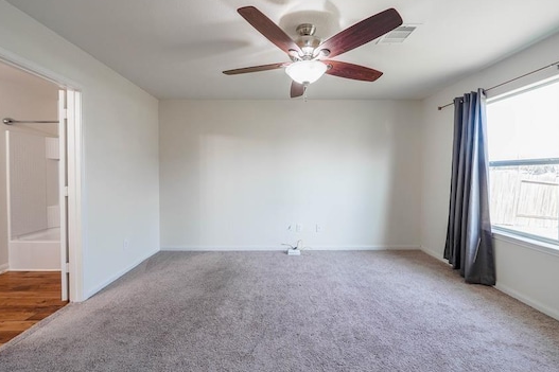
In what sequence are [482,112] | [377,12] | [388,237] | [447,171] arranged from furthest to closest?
[388,237], [447,171], [482,112], [377,12]

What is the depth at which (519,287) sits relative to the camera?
2.50 m

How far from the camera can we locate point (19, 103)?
329cm

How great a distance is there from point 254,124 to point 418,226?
312cm

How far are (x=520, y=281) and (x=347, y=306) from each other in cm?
172

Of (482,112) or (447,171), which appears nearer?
(482,112)

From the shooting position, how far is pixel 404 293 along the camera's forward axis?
8.67ft

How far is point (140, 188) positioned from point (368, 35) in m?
3.26

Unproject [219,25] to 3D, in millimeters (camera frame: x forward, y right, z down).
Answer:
(1869, -470, -1245)

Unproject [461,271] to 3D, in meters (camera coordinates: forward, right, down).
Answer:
(2.97, 2.11, 0.98)

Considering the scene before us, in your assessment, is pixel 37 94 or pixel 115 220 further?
pixel 37 94

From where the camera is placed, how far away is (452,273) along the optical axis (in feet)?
10.2

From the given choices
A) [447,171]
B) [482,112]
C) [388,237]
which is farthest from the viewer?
[388,237]

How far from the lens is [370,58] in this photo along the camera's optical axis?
245 centimetres

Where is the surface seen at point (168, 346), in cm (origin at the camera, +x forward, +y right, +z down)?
(181, -79, 113)

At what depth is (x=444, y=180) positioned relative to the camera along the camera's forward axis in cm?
352

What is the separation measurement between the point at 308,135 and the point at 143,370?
11.0ft

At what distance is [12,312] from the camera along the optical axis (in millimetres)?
2251

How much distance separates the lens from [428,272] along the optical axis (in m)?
3.15

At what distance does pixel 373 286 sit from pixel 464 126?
84.3 inches

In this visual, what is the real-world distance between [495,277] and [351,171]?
2.11 meters

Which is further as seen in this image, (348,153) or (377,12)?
(348,153)

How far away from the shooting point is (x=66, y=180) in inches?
92.3
